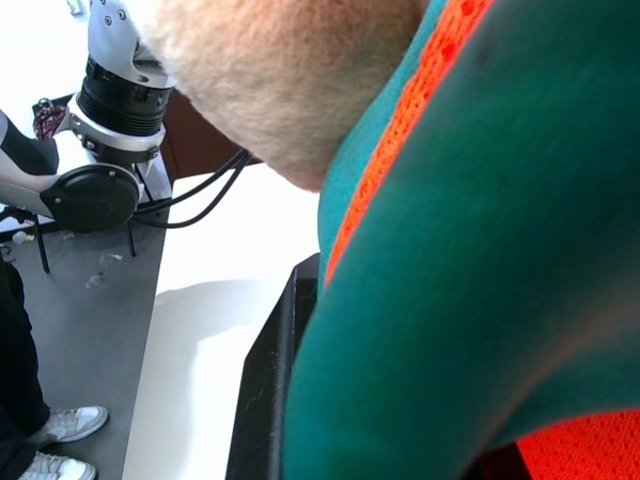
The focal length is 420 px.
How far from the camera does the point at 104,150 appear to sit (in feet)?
0.94

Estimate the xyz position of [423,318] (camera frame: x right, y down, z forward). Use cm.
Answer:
(1.4, 1.1, 5.8)

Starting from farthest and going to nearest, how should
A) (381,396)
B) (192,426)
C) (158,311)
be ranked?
(158,311)
(192,426)
(381,396)

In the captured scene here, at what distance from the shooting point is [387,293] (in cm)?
5.9

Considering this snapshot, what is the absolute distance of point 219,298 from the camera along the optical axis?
0.38 meters

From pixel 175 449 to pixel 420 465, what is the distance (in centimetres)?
23.5

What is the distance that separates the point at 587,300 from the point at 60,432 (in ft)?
4.02

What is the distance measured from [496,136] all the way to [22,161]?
31.9cm

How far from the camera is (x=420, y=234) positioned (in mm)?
57

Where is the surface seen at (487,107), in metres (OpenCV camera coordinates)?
(0.019, -0.015, 0.048)

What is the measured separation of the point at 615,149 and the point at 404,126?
0.03 meters

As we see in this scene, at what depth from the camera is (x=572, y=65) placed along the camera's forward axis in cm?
4.4

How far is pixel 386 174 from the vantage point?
60mm

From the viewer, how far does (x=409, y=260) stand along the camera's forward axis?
5.8 centimetres

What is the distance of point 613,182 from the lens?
0.170ft

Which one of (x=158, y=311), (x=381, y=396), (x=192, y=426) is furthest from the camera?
(x=158, y=311)

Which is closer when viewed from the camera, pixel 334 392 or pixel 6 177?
pixel 334 392

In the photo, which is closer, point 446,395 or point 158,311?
point 446,395

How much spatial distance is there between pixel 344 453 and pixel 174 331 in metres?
0.31

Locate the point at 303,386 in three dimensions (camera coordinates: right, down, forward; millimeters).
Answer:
(-3, 23, 66)

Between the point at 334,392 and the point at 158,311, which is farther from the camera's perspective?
the point at 158,311

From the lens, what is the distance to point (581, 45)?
0.04 meters

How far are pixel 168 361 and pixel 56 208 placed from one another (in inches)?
5.44
